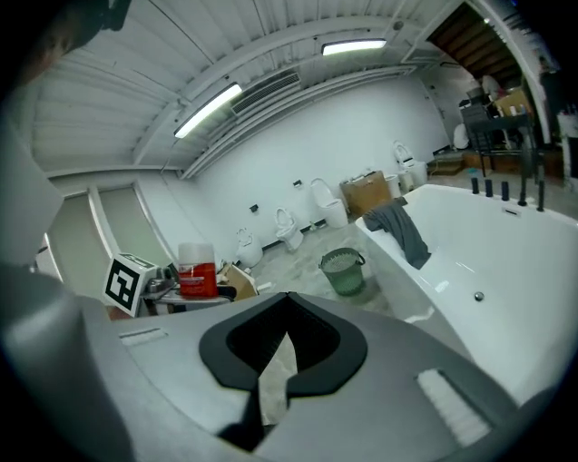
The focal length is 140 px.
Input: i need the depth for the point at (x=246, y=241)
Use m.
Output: 2.90 m
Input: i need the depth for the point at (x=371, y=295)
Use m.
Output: 0.93 m
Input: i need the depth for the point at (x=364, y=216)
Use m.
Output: 0.95 m
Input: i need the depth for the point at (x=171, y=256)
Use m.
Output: 1.90 m
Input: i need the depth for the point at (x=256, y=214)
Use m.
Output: 3.04 m
